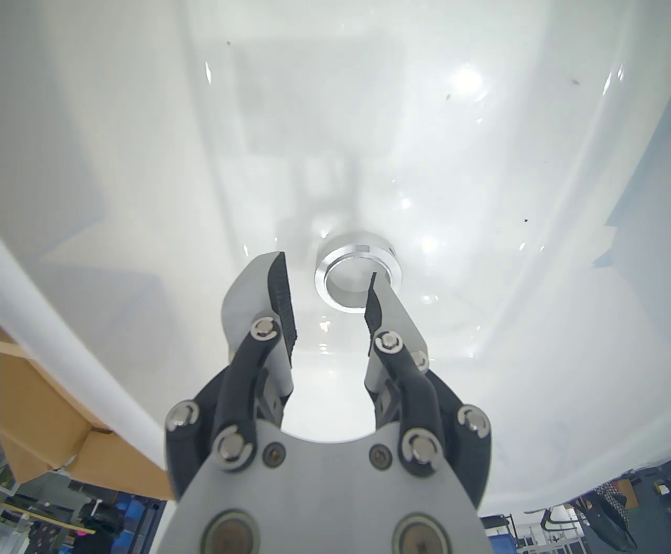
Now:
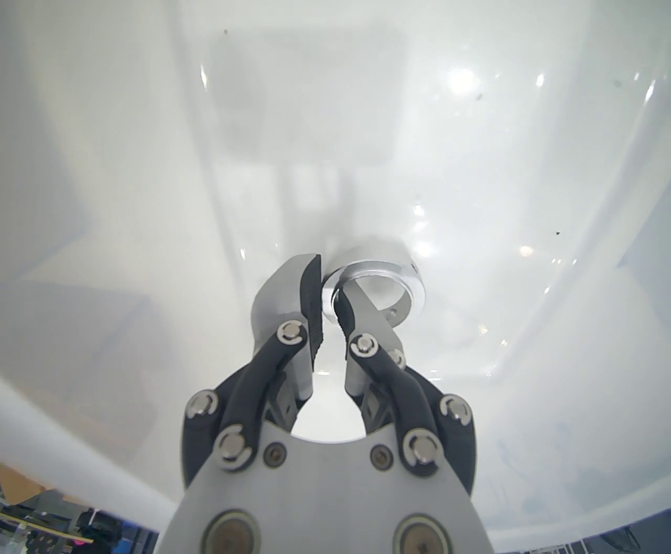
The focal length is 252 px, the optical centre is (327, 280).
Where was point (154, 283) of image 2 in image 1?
[163, 265]
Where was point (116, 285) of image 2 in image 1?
[128, 267]
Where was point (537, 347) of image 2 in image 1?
[514, 329]
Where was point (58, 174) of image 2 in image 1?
[80, 164]
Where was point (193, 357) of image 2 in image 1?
[197, 336]
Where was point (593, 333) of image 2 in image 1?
[568, 318]
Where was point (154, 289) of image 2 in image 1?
[163, 270]
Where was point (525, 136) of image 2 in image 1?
[491, 133]
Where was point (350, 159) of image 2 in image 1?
[338, 154]
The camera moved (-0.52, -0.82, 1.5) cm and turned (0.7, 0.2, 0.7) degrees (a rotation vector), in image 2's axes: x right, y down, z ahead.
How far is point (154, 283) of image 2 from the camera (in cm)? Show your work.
Match in image 1: (163, 265)
Lens distortion: small
With the camera's turn undone = (163, 265) rotated by (-0.7, -0.2, -0.7) degrees = (162, 270)
Disparity in y = 270 − 283 = -13 px
Pixels from centre = 270 − 280 = -10 px
Depth = (focal length × move down − pixels from centre × move ahead) ÷ disparity = (252 × (-0.82) − (-10) × 1.5) ÷ (-13) = (-206.64 − (-15)) ÷ (-13) = -191.64 ÷ (-13) = 14.7 cm
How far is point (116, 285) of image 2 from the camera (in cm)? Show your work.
Match in image 1: (128, 267)
Lens distortion: too large to triangulate
Estimated depth ≈ 14.4 cm
